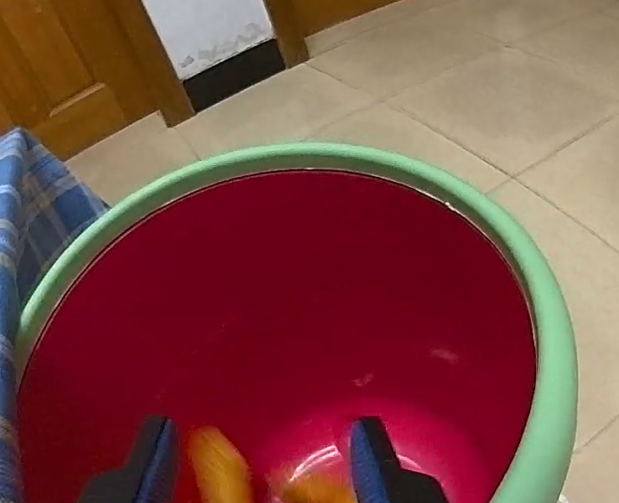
The camera sees pixel column 416, row 208 at a depth of 22.7 centimetres.
The depth gap between pixel column 460, row 189 and the farther pixel column 561, row 6 is 143.9 centimetres.
The distance from the camera to pixel column 45, row 412 is 21.3 centimetres.
The camera is separated from pixel column 153, row 111 by 177.0 centimetres.
The range from the camera to pixel column 441, row 468 is 33.6 centimetres.
Seen from the camera, pixel column 387, row 284 lies at a depth of 28.3 centimetres.
